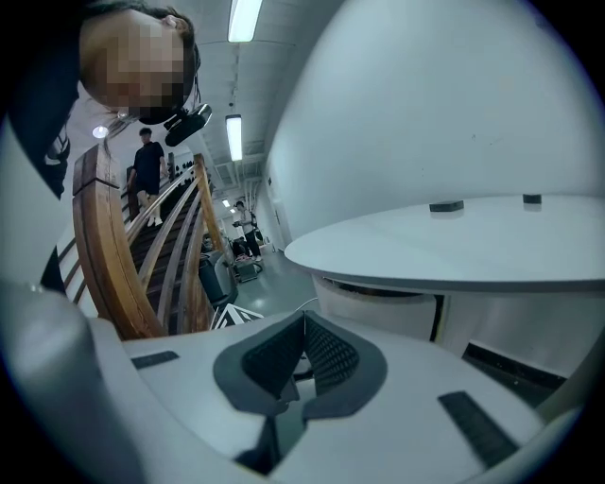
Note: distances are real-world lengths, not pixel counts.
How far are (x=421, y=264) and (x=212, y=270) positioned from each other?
1876 mm

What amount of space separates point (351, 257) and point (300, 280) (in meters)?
1.98

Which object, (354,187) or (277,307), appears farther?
(277,307)

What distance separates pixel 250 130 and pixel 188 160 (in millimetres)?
5435

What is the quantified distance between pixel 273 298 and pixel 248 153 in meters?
3.09

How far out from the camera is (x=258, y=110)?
1752 mm

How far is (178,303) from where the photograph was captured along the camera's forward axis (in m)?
0.78

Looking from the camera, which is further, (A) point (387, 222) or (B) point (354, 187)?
(B) point (354, 187)

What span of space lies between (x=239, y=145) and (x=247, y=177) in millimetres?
1927

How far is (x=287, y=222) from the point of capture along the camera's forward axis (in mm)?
2749

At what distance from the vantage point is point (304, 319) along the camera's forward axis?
0.10 metres

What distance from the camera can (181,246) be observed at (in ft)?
3.07

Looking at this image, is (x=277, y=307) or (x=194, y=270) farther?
(x=277, y=307)

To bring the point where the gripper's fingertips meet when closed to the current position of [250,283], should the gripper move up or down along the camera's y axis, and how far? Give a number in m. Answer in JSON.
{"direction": "down", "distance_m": 0.721}

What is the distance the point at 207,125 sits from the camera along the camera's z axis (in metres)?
1.67

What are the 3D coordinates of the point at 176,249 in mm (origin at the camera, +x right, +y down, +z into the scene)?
(-969, 74, 859)

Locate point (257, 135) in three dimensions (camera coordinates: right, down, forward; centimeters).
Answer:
(-96.0, -209.4, 243.8)

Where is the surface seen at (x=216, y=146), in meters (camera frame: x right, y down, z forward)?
(-1.806, -1.872, 2.322)

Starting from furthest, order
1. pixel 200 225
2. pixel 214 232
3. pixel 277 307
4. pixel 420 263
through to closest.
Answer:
pixel 214 232
pixel 200 225
pixel 277 307
pixel 420 263

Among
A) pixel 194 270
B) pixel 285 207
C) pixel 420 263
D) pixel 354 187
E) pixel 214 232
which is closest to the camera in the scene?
pixel 420 263

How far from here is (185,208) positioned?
57.08 inches

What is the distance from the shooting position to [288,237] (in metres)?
3.06

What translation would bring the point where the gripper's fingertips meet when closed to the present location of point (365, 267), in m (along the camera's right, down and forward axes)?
(0.068, -0.025, 0.031)

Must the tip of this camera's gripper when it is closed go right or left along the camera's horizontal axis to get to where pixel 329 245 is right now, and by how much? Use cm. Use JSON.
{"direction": "right", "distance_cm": 5.2}

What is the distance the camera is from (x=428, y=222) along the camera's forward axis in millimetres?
225

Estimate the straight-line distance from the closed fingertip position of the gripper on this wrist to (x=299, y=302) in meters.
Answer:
1.53

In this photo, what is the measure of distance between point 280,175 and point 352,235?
7.838 ft
